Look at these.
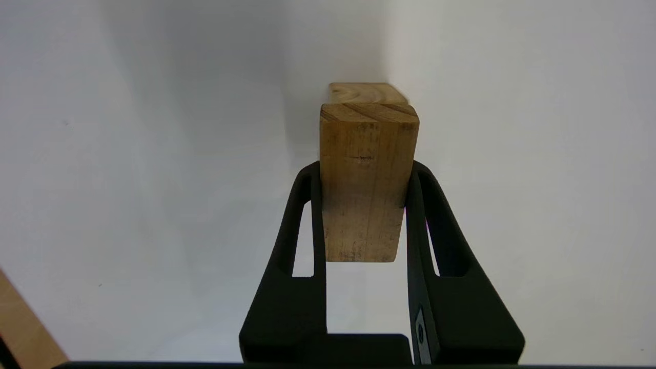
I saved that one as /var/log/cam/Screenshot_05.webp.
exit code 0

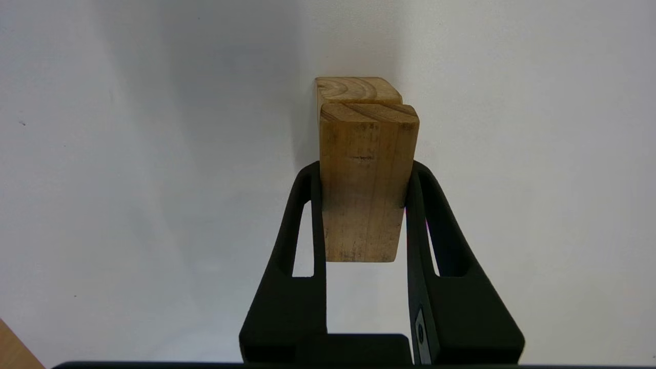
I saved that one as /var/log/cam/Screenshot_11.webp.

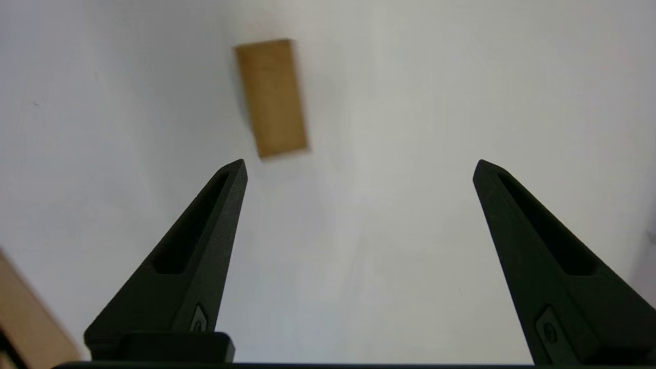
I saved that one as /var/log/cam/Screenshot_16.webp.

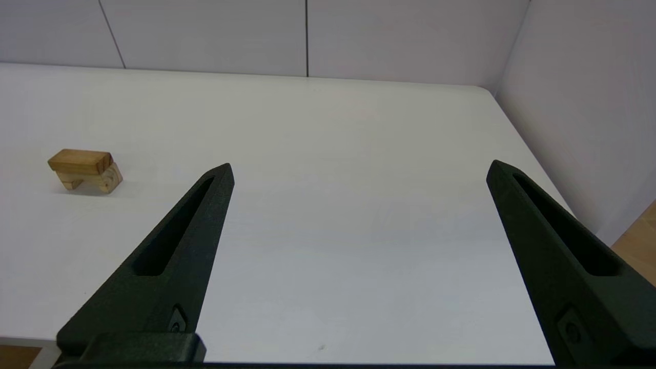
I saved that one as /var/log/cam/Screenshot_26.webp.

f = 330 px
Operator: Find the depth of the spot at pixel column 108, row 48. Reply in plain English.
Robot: Depth: 65.1 centimeters.
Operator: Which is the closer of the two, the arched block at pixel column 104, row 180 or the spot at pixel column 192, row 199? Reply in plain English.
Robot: Looks like the spot at pixel column 192, row 199.
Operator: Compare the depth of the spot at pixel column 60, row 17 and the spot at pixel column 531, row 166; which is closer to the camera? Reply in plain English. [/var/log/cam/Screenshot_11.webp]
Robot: The spot at pixel column 60, row 17 is closer to the camera.
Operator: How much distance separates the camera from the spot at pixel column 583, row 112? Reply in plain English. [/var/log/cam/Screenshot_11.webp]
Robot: About 20.5 centimeters.
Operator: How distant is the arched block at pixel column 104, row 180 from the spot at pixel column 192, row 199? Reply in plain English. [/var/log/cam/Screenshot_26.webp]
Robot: About 36.4 centimeters, straight-line.
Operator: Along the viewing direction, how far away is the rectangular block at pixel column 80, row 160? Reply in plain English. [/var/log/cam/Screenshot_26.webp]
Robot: It's about 37.1 centimeters away.
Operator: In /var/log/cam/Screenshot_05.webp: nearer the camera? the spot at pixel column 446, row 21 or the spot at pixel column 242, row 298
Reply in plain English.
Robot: Going with the spot at pixel column 446, row 21.
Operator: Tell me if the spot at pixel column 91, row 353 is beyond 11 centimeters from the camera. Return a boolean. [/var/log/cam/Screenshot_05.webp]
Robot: true
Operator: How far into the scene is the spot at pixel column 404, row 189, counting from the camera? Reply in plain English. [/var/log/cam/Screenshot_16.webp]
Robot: It's 31.4 centimeters away.
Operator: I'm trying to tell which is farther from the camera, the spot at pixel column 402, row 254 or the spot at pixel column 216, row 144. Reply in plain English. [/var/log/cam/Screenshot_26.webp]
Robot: The spot at pixel column 216, row 144 is further away.
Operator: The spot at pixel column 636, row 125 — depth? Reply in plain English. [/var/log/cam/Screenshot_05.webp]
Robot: I'd estimate 24.5 centimeters.
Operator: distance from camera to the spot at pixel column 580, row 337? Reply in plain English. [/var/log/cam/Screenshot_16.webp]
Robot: That's 7.2 centimeters.
